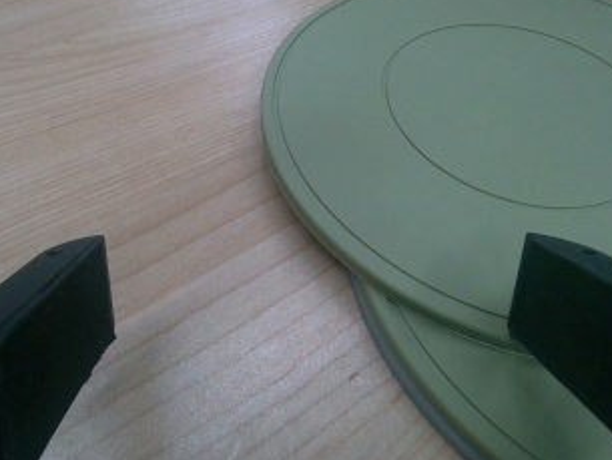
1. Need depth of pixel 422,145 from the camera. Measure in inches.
approximately 5.2 inches
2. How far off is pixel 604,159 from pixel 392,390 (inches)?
approximately 3.9 inches
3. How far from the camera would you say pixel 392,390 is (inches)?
approximately 4.4 inches
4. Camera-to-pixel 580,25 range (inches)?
approximately 7.1 inches
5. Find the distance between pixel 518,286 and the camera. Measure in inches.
approximately 3.6 inches
